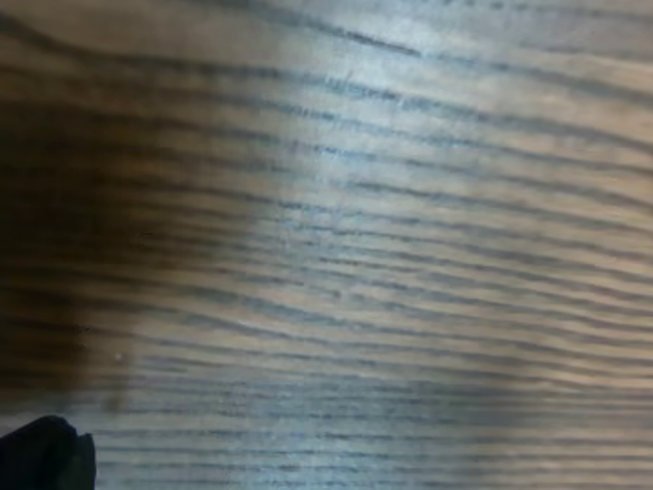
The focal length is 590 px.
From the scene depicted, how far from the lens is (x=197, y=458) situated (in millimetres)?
123

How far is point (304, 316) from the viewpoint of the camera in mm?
120

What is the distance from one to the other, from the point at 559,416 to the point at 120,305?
0.326 feet

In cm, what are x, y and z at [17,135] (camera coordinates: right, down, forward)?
(-5.4, -1.9, 10.6)

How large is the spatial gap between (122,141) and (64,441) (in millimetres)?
51

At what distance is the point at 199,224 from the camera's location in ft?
0.37

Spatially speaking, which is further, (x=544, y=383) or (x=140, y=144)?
(x=544, y=383)

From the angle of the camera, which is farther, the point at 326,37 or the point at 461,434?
the point at 461,434

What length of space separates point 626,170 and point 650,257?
0.071 ft

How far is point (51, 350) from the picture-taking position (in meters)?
0.11

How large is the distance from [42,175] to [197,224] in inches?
1.10

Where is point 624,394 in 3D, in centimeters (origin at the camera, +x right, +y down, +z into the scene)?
(7.1, 3.6, 13.6)

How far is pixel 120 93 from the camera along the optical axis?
107 millimetres

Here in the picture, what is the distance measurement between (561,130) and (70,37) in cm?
9.6

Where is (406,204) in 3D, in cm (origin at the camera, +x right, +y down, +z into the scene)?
(1.6, -0.8, 11.9)

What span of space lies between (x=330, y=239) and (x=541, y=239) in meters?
0.05

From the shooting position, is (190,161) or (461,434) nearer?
(190,161)

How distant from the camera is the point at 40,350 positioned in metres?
0.11

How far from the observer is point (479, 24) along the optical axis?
0.11m

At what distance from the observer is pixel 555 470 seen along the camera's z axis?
0.14m

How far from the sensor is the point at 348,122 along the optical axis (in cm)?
11.4
